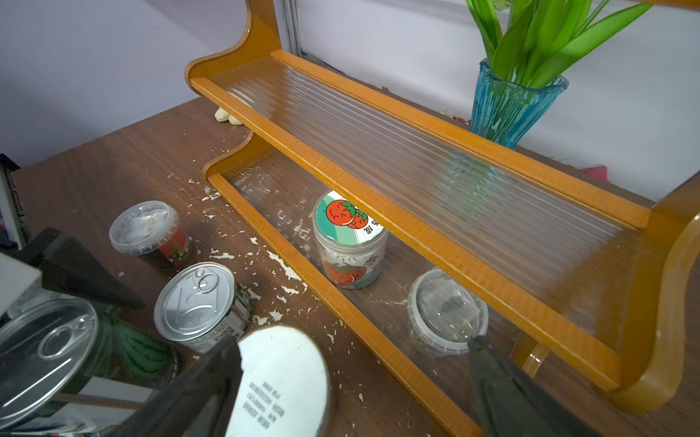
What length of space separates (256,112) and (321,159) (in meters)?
0.106

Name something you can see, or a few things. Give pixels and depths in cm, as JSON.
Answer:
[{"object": "white-lidded jar", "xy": [283, 378], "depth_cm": 17.2}]

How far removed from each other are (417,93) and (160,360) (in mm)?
661

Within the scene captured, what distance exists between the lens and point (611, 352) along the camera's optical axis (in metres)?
0.132

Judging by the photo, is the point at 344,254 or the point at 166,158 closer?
the point at 344,254

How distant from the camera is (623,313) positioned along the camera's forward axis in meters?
0.149

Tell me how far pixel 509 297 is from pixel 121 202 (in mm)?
540

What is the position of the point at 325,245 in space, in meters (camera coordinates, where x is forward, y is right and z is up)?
(0.245, -0.026, -0.030)

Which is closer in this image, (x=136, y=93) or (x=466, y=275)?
(x=466, y=275)

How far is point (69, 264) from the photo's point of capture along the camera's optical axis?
186 millimetres

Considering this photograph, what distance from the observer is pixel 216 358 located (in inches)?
3.19

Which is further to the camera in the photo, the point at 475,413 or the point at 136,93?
the point at 136,93

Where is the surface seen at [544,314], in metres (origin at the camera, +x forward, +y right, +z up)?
(0.142, 0.111, -0.055)

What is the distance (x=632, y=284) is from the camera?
0.159m

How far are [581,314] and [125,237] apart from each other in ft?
1.412

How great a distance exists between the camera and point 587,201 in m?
0.196

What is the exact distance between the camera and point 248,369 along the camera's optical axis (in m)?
0.175

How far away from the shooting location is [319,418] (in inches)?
6.27
